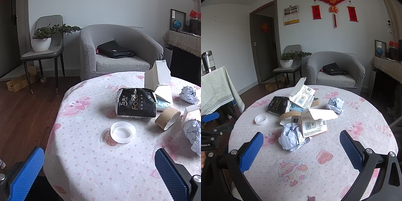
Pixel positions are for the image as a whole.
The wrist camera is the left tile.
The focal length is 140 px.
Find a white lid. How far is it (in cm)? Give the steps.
Pixel: (123, 133)
Opposite edges: (110, 132), (135, 132)
Apparent size = 135 - 110 = 25 px
Real size ≈ 4.1 cm
Distance = focal length · real size / apparent size = 140 · 4.1 / 25 = 23.0 cm
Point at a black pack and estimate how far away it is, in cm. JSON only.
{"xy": [136, 106], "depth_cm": 24.0}
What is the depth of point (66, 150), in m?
0.192
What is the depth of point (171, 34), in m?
1.320
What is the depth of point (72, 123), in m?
0.244
